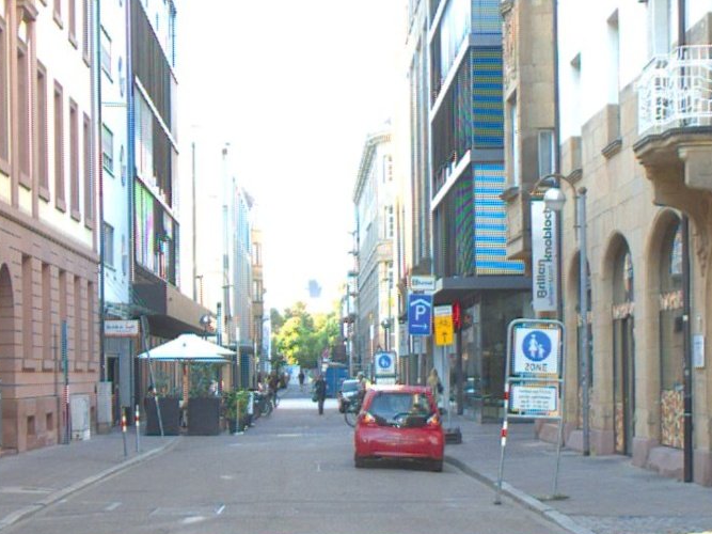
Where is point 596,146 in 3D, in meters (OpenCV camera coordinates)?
(4.35, -2.07, 31.53)

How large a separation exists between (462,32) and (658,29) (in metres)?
30.1

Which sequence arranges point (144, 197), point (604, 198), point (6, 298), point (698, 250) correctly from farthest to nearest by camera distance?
point (144, 197) → point (6, 298) → point (604, 198) → point (698, 250)

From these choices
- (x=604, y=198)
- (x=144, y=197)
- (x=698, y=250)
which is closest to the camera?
(x=698, y=250)

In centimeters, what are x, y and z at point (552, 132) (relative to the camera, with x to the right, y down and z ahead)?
(411, -267, 3644)

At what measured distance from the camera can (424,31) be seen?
7598cm

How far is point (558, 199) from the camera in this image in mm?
31138

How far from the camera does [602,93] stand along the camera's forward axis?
3074 centimetres

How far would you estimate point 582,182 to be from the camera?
3293 centimetres

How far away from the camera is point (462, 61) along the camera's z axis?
5421cm

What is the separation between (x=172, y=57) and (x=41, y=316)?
42.4m

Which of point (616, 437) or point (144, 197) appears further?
point (144, 197)

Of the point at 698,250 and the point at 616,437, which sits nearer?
the point at 698,250

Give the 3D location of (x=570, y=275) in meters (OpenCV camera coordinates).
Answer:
(4.31, 0.17, 34.74)

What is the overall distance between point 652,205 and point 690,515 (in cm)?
833

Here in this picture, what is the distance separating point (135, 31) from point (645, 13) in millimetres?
35560

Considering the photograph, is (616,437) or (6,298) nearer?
(616,437)

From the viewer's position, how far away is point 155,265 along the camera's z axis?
216 feet

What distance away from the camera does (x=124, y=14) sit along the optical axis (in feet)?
191

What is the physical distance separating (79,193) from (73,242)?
9.70 ft

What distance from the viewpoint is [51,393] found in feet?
131

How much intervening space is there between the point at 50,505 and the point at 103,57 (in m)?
30.9

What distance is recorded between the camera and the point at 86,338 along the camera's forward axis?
154ft
